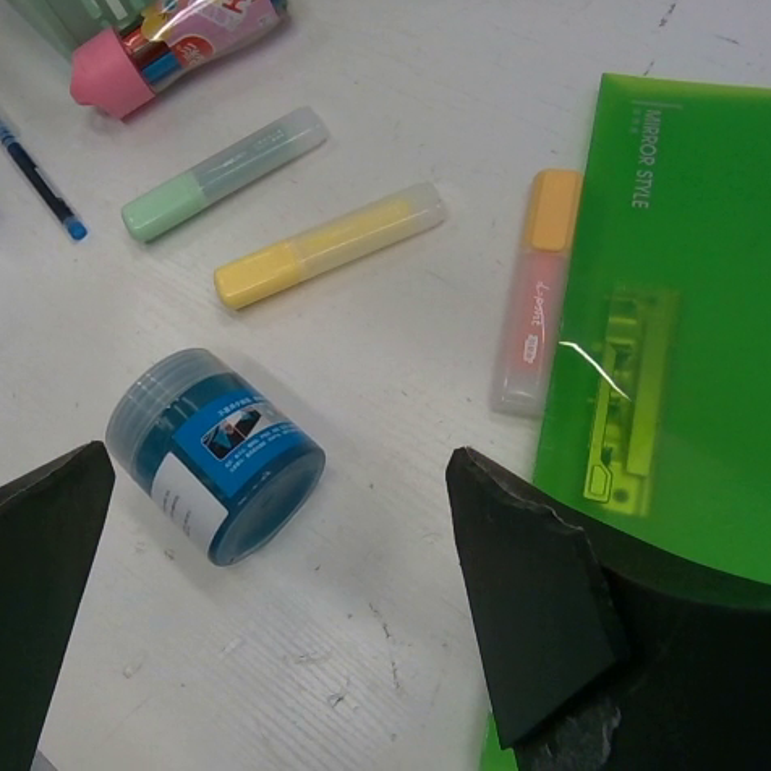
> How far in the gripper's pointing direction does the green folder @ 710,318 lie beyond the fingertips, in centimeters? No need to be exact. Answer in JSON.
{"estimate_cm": 11}
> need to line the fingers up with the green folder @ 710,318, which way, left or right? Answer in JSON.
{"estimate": "right"}
